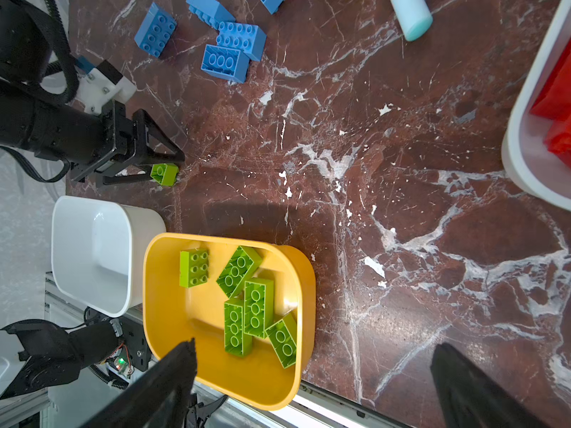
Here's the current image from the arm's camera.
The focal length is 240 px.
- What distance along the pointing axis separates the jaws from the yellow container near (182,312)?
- About 211 mm.
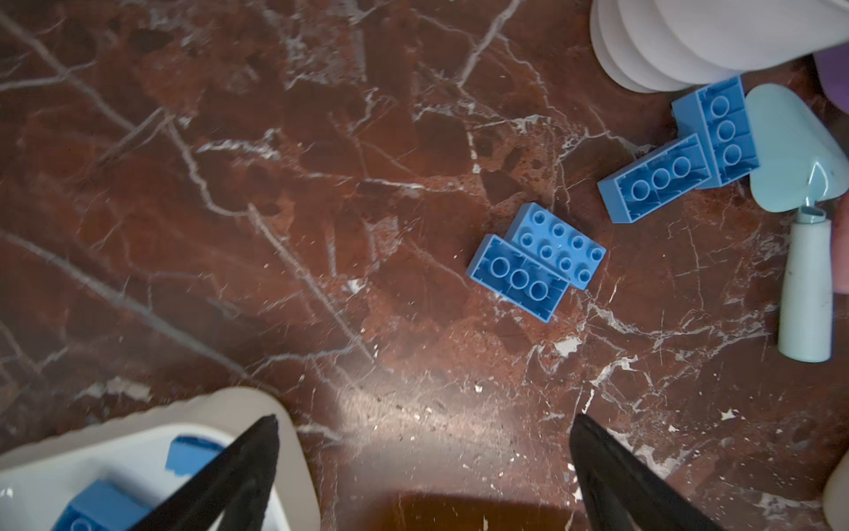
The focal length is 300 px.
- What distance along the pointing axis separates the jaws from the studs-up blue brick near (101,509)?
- About 57 mm.
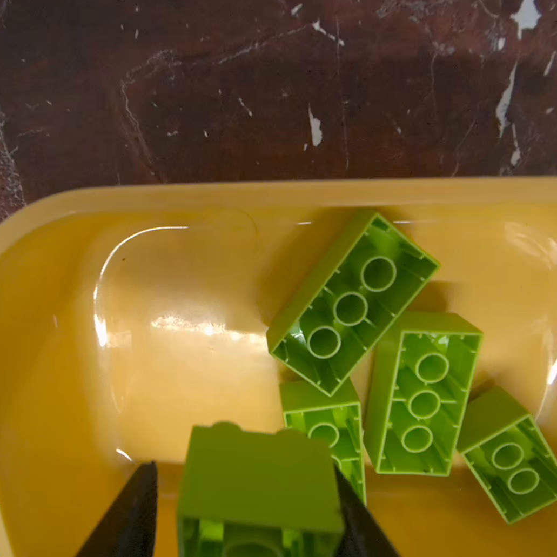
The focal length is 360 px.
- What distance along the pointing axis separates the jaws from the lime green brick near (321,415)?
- About 50 mm.
